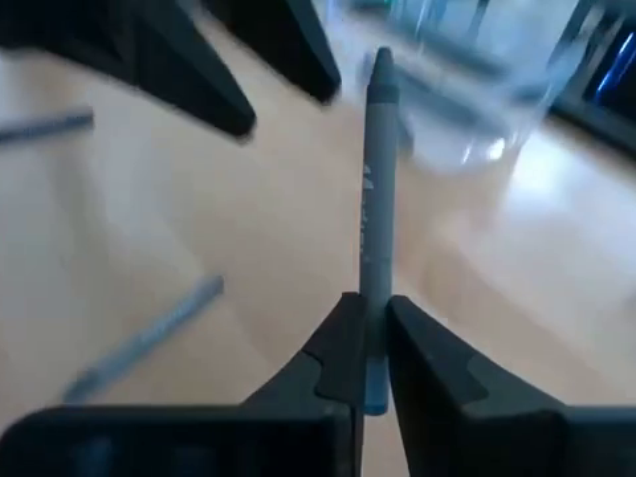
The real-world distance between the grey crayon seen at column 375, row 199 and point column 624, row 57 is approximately 121.1 in.
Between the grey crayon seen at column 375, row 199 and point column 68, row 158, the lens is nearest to the grey crayon seen at column 375, row 199.
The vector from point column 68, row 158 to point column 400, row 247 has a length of 9.0 in.
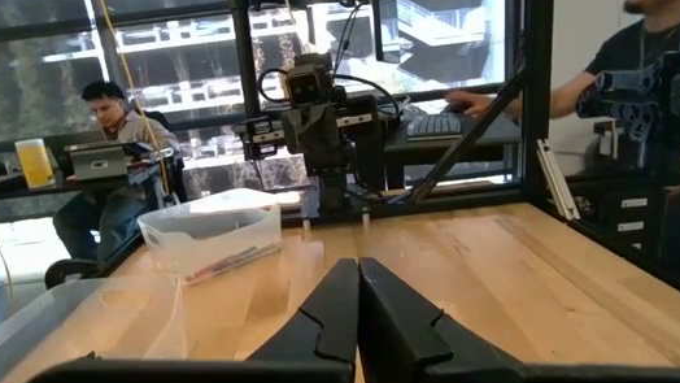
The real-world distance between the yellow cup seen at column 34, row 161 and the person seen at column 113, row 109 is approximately 25.1 in.
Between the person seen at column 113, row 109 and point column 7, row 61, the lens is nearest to the person seen at column 113, row 109.
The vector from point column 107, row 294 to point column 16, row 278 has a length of 118.6 in.
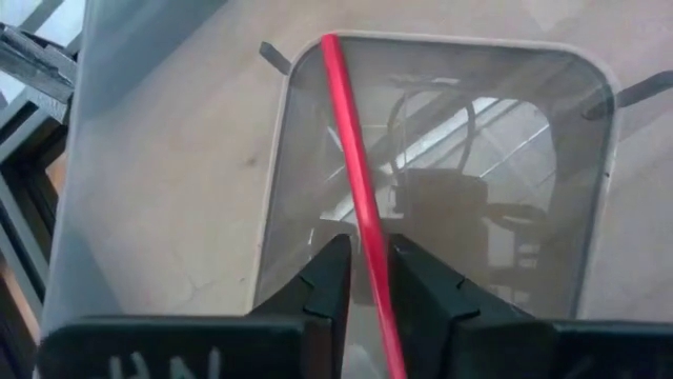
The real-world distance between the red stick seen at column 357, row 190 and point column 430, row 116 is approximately 1.6 in.
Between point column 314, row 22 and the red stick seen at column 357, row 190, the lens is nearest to the red stick seen at column 357, row 190.
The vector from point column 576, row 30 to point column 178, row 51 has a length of 6.5 in.
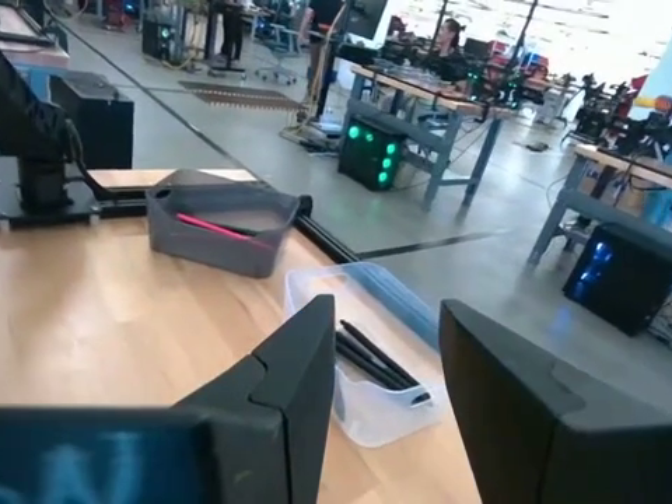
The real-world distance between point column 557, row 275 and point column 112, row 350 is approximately 126.8 in.
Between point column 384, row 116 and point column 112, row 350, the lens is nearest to point column 112, row 350.
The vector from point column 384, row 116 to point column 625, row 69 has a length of 88.8 in.
